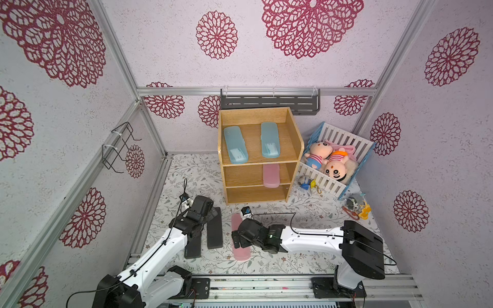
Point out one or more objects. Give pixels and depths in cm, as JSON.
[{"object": "orange plush doll black hair", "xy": [338, 166], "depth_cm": 98.5}, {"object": "small toys pile yellow grey", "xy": [355, 210], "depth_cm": 96.4}, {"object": "white and blue crib basket", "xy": [332, 155], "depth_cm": 104.6}, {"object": "wooden three-tier shelf", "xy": [244, 184], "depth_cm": 87.7}, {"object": "aluminium base rail", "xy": [239, 289], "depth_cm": 77.0}, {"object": "small blue yellow toy", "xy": [311, 183], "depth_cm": 104.0}]
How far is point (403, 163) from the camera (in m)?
0.830
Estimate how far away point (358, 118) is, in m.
1.093
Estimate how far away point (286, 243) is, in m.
0.556
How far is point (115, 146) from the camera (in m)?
0.771
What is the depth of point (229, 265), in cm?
81.9
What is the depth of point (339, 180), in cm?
97.9
